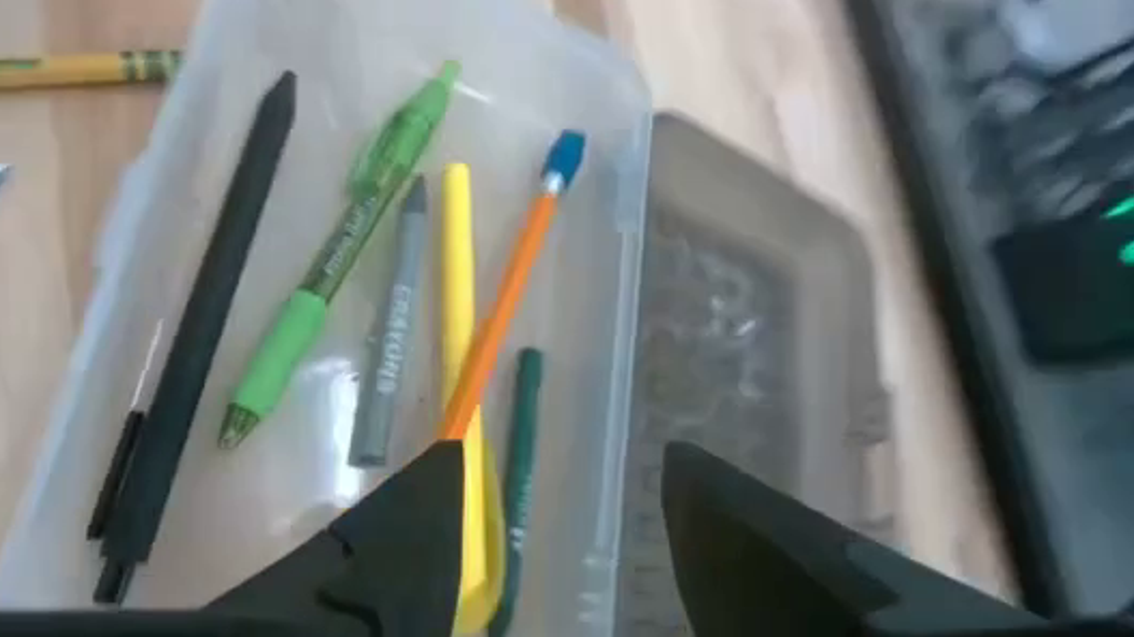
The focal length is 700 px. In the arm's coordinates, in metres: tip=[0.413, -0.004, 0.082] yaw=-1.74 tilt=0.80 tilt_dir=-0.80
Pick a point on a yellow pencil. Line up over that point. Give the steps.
Yellow pencil: at (459, 259)
Going straight down, the gripper lands at: (353, 493)
Error right in the image ≈ 0.024 m
Error up in the image ≈ 0.068 m
Image right, in the arm's axes = (cos(yaw), sin(yaw)) = (cos(-1.74), sin(-1.74)) = (-0.168, -0.986)
Image up, in the arm's axes = (-sin(yaw), cos(yaw)) = (0.986, -0.168)
Move = error right × image right + error up × image up = 0.024 × (-0.168, -0.986) + 0.068 × (0.986, -0.168) = (0.063, -0.035) m
Target = tip + move = (0.413, -0.004) + (0.063, -0.035) = (0.476, -0.039) m
Distance to move = √(0.063² + (-0.035)²) = 0.072 m
Already lined up (within 0.02 m)? 0.072 ≥ 0.02, so no
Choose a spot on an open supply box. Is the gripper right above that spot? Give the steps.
Open supply box: at (308, 405)
Going straight down, the gripper lands at: (353, 493)
Error right in the image ≈ -0.014 m
Error up in the image ≈ 0.022 m
Image right, in the arm's axes = (cos(yaw), sin(yaw)) = (cos(-1.74), sin(-1.74)) = (-0.168, -0.986)
Image up, in the arm's axes = (-sin(yaw), cos(yaw)) = (0.986, -0.168)
Move = error right × image right + error up × image up = -0.014 × (-0.168, -0.986) + 0.022 × (0.986, -0.168) = (0.024, 0.010) m
Target = tip + move = (0.413, -0.004) + (0.024, 0.010) = (0.437, 0.006) m
Distance to move = √(0.024² + 0.010²) = 0.026 m
Lined up (within 0.02 m)? 0.026 ≥ 0.02, so no
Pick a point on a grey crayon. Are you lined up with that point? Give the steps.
Grey crayon: at (390, 326)
Going straight down, the gripper lands at: (353, 493)
Error right in the image ≈ 0.006 m
Error up in the image ≈ 0.047 m
Image right, in the arm's axes = (cos(yaw), sin(yaw)) = (cos(-1.74), sin(-1.74)) = (-0.168, -0.986)
Image up, in the arm's axes = (-sin(yaw), cos(yaw)) = (0.986, -0.168)
Move = error right × image right + error up × image up = 0.006 × (-0.168, -0.986) + 0.047 × (0.986, -0.168) = (0.045, -0.014) m
Target = tip + move = (0.413, -0.004) + (0.045, -0.014) = (0.458, -0.018) m
Distance to move = √(0.045² + (-0.014)²) = 0.047 m
Lined up (within 0.02 m)? 0.047 ≥ 0.02, so no
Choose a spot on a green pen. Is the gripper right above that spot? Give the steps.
Green pen: at (334, 259)
Going straight down, the gripper lands at: (353, 493)
Error right in the image ≈ -0.013 m
Error up in the image ≈ 0.061 m
Image right, in the arm's axes = (cos(yaw), sin(yaw)) = (cos(-1.74), sin(-1.74)) = (-0.168, -0.986)
Image up, in the arm's axes = (-sin(yaw), cos(yaw)) = (0.986, -0.168)
Move = error right × image right + error up × image up = -0.013 × (-0.168, -0.986) + 0.061 × (0.986, -0.168) = (0.062, 0.003) m
Target = tip + move = (0.413, -0.004) + (0.062, 0.003) = (0.475, -0.001) m
Distance to move = √(0.062² + 0.003²) = 0.062 m
Lined up (within 0.02 m)? 0.062 ≥ 0.02, so no
